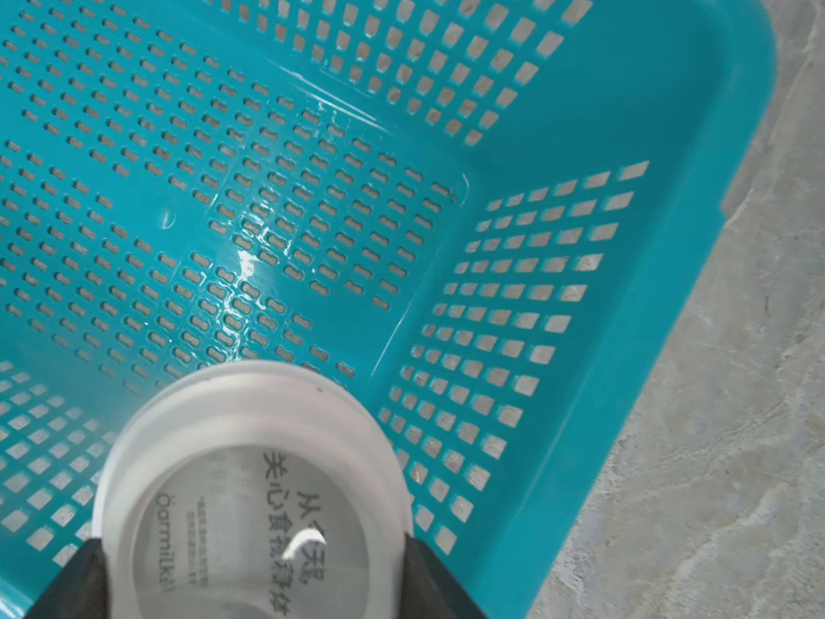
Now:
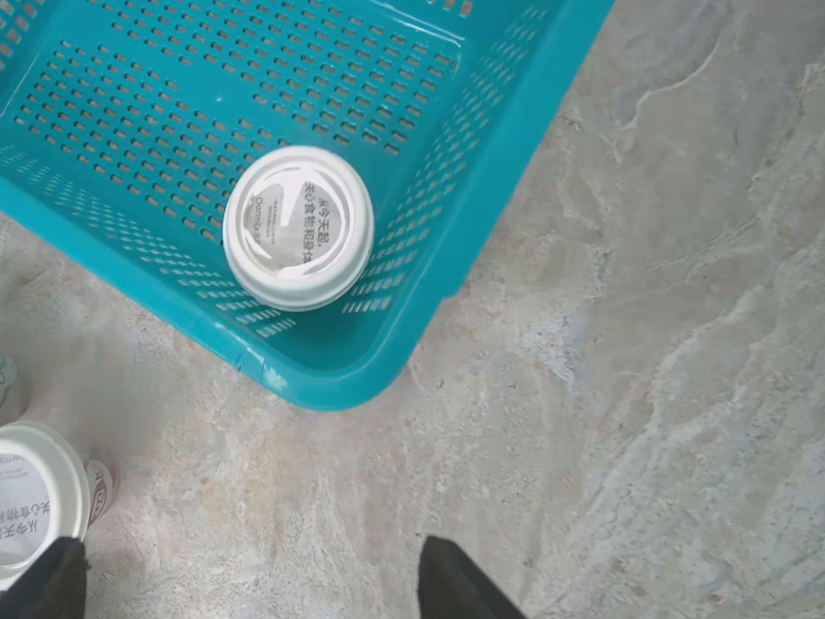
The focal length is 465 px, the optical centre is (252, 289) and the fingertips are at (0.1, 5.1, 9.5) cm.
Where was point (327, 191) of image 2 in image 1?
[318, 464]
